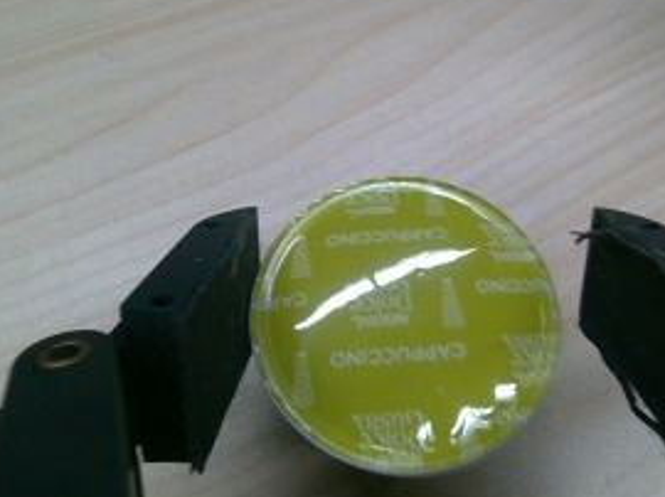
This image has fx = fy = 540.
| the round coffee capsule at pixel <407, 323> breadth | 1.7in |
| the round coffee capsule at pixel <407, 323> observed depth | 3.0in |
